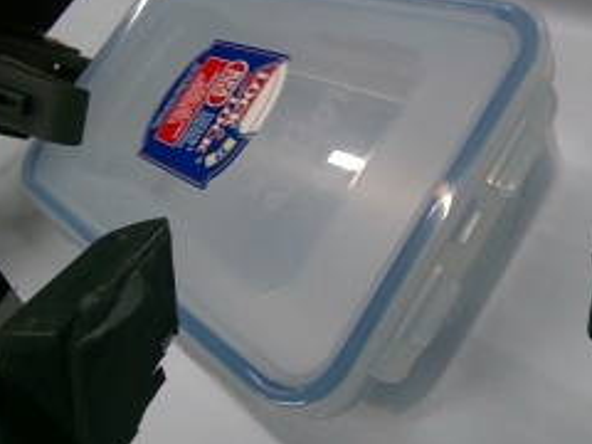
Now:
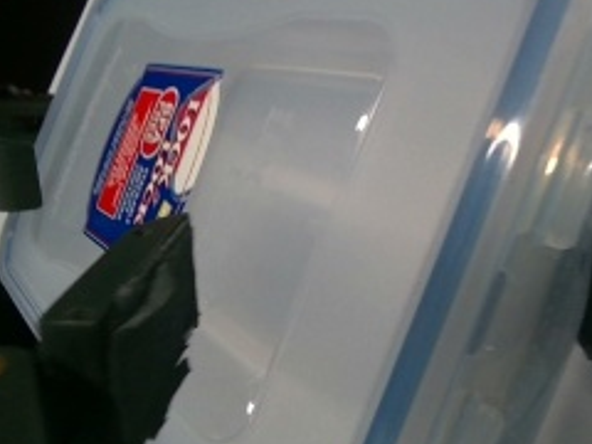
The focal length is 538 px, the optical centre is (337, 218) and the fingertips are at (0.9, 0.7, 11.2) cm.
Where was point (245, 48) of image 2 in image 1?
[309, 45]
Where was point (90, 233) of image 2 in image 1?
[146, 155]
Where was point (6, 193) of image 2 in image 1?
[53, 126]
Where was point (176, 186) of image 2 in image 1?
[242, 128]
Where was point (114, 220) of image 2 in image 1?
[175, 148]
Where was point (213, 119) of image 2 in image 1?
[279, 88]
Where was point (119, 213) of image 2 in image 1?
[181, 143]
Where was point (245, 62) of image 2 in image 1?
[308, 55]
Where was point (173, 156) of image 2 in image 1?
[240, 108]
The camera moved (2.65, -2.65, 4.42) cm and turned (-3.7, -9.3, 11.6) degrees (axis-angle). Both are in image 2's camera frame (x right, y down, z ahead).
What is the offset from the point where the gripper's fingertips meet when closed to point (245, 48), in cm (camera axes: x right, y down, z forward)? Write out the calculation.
Match in image 1: (309, 45)
Lens distortion: small
Corrected for the turn = (309, 45) rotated by (3.7, 9.3, -11.6) degrees = (358, 7)
Disparity in x = 358 − 245 = 113 px
Pixels from centre = 358 − 337 = 21 px
Depth = (focal length × move right − pixels from centre × move ahead) ÷ disparity = (538 × 2.65 − 21 × 4.42) ÷ 113 = (1425.7 − 92.82) ÷ 113 = 1332.88 ÷ 113 = 11.8 cm
Right of the camera = (x − centre x) × depth ÷ focal length = (245 − 337) × 11.8 ÷ 538 = -2.0 cm
Down from the camera = (y − centre y) × depth ÷ focal length = (48 − 218) × 11.8 ÷ 538 = -3.7 cm
From the fingertips = (right, down, depth) − fingertips = (-2.0, -3.7, 11.8) − (0.9, 0.7, 11.2) = (-2.9, -4.4, 0.6) cm
Between the fingers? no
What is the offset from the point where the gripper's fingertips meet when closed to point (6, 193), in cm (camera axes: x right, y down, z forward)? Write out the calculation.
Match in image 1: (53, 126)
Lens distortion: small
Corrected for the turn = (53, 126) rotated by (3.7, 9.3, -11.6) degrees = (139, 145)
Disparity in x = 139 − 6 = 133 px
Pixels from centre = 139 − 337 = -198 px
Depth = (focal length × move right − pixels from centre × move ahead) ÷ disparity = (538 × 2.65 − (-198) × 4.42) ÷ 133 = (1425.7 − (-875.16)) ÷ 133 = 2300.86 ÷ 133 = 17.3 cm
Right of the camera = (x − centre x) × depth ÷ focal length = (6 − 337) × 17.3 ÷ 538 = -10.6 cm
Down from the camera = (y − centre y) × depth ÷ focal length = (193 − 218) × 17.3 ÷ 538 = -0.8 cm
From the fingertips = (right, down, depth) − fingertips = (-10.6, -0.8, 17.3) − (0.9, 0.7, 11.2) = (-11.5, -1.5, 6.1) cm
Between the fingers? no
